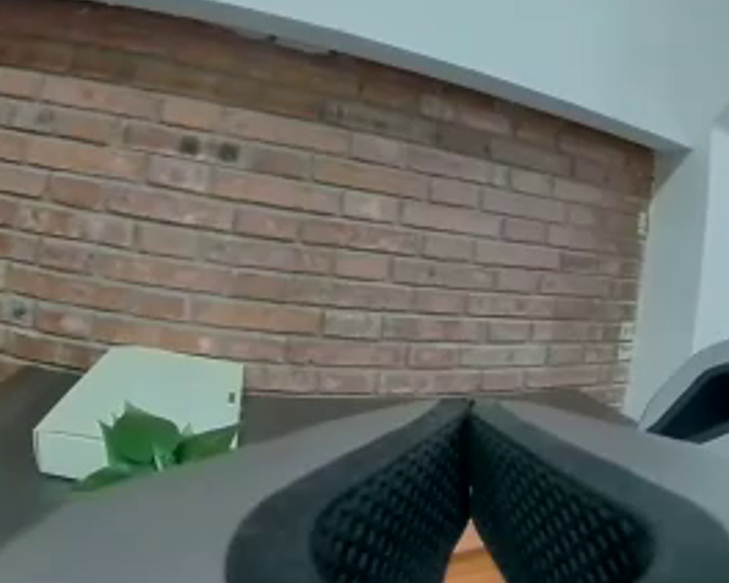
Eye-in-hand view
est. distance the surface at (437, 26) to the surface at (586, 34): 37.1 cm.
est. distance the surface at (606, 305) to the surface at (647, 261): 18.7 cm.
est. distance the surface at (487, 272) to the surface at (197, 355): 62.7 cm.
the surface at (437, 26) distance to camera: 66.0 cm.
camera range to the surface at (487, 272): 91.9 cm.
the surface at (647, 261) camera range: 100.1 cm.
